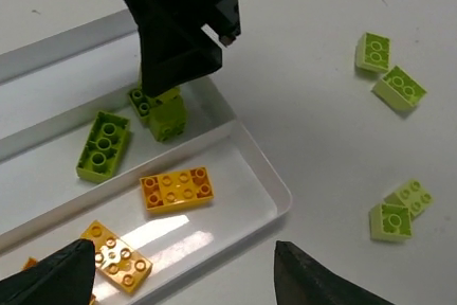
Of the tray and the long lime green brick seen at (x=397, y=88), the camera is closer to the tray.
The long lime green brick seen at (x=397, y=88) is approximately 4.9 cm in width.
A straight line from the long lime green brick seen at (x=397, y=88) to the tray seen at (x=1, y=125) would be 42.1 cm long.
